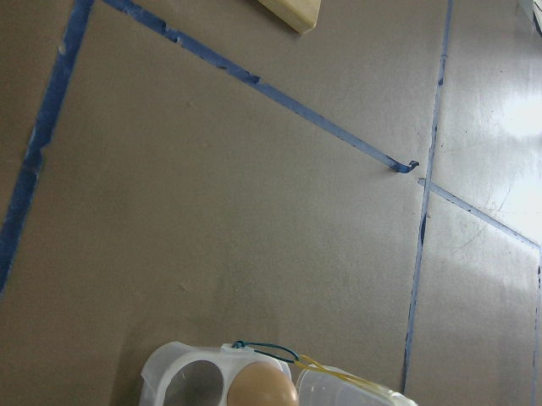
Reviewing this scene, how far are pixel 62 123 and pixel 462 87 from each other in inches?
20.07

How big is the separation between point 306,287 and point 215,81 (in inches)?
7.35

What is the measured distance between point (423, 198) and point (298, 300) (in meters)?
0.225

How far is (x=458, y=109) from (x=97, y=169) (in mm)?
474

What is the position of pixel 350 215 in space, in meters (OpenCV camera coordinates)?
(0.077, 0.010, 0.386)

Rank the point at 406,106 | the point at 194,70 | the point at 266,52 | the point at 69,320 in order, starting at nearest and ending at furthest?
the point at 69,320 < the point at 194,70 < the point at 266,52 < the point at 406,106

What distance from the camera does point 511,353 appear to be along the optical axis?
0.624m

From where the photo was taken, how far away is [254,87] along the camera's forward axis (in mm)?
314

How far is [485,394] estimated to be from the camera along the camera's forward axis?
1.847ft

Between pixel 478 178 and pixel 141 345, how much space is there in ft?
1.671

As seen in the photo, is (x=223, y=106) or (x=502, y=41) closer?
(x=223, y=106)

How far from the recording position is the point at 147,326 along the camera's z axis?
25.6 centimetres

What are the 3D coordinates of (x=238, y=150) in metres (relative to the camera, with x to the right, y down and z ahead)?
(-0.025, -0.043, 0.304)

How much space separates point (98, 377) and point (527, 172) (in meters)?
0.732

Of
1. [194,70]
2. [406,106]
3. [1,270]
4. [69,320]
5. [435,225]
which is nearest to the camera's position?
[1,270]

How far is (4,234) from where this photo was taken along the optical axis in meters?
0.208

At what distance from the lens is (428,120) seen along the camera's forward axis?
483mm

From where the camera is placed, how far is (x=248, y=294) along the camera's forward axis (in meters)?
0.307

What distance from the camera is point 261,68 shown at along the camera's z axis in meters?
0.319

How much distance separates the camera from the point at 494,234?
59.4 cm

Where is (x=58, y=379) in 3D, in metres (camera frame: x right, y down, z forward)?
(-0.121, 0.099, 0.222)

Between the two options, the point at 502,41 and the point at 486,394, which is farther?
the point at 502,41

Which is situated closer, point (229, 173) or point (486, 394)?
point (229, 173)
